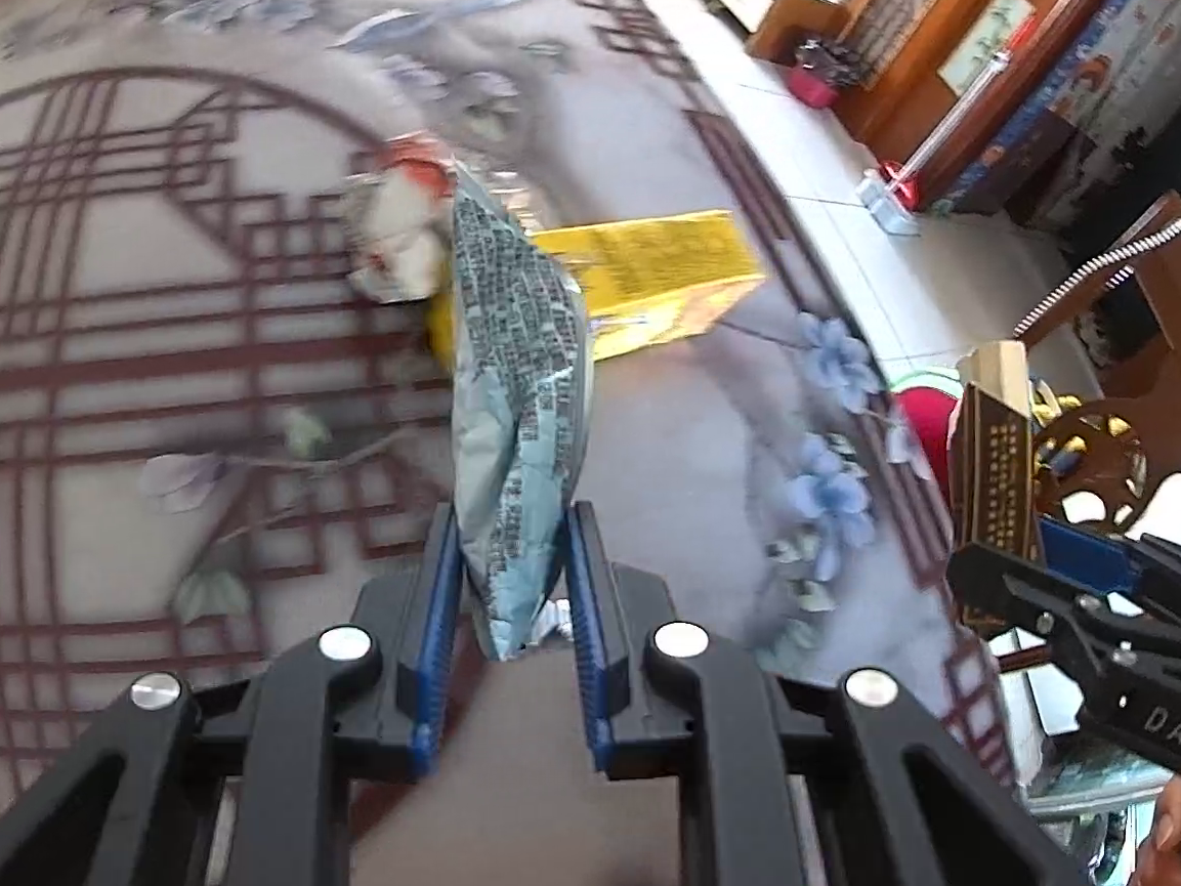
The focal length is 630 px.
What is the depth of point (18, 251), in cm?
22.9
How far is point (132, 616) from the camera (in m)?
0.178
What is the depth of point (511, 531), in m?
0.104
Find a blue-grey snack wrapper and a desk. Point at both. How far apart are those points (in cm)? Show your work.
Blue-grey snack wrapper: at (517, 377), depth: about 11.0 cm
Desk: at (61, 336), depth: about 21.8 cm
Difference across the image: about 19.5 cm
Depth difference = 21.8 - 11.0 = 10.8 cm
Distance = sqrt(difference across the image^2 + depth difference^2) = sqrt(19.5^2 + 10.8^2) = 22.3 cm
